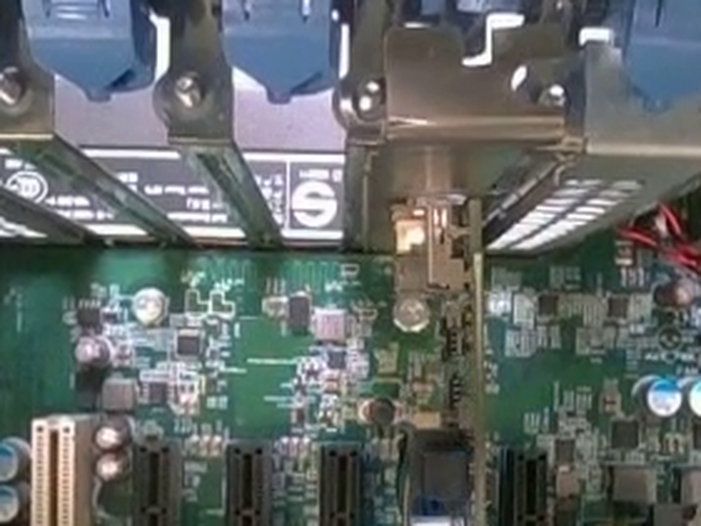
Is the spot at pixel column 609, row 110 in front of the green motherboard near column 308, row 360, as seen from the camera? Yes
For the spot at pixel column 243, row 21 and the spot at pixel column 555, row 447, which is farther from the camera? spot at pixel column 555, row 447
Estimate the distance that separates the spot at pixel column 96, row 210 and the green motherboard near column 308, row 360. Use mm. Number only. 64
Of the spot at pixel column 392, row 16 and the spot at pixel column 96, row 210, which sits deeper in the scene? spot at pixel column 96, row 210
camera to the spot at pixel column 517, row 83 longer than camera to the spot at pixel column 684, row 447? No
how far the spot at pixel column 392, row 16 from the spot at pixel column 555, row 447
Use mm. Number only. 133
